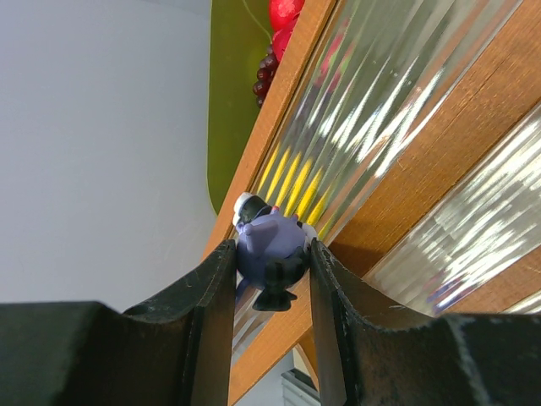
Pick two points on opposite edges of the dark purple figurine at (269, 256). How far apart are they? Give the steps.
Real size: about 2.9 cm
Opposite edges: (237, 246), (306, 269)
Size in pixels = sqrt((306 - 237)^2 + (269 - 246)^2) = 73 px
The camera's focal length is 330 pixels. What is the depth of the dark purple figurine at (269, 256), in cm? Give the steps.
Distance from the camera = focal length * real size / size in pixels = 330 * 2.9 / 73 = 13.1 cm
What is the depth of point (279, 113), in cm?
16.8
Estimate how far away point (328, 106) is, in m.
0.148
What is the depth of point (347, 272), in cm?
10.3
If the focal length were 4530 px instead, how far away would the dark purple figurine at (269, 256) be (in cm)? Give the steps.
Distance from the camera = focal length * real size / size in pixels = 4530 * 2.9 / 73 = 180.0 cm
